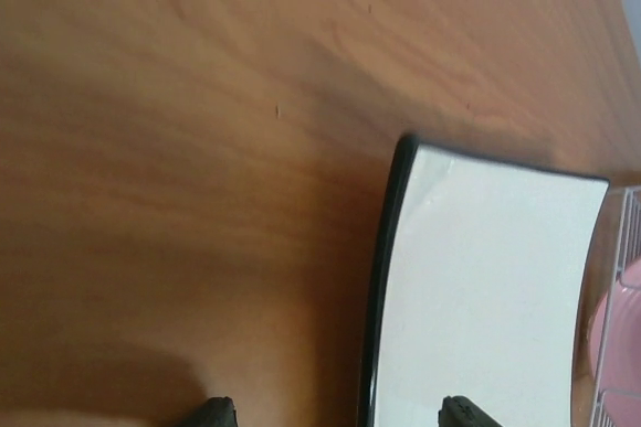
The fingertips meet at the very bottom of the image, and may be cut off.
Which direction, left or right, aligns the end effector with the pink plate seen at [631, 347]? For alignment with the pink plate seen at [631, 347], the direction of travel is right.
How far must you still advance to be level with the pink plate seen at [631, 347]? Measured along the approach axis, the fingertips are short of the pink plate seen at [631, 347] by 20.8 cm.
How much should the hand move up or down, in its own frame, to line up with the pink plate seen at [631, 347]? The gripper's vertical error to the pink plate seen at [631, 347], expressed in its own frame, is 12.6 cm down.
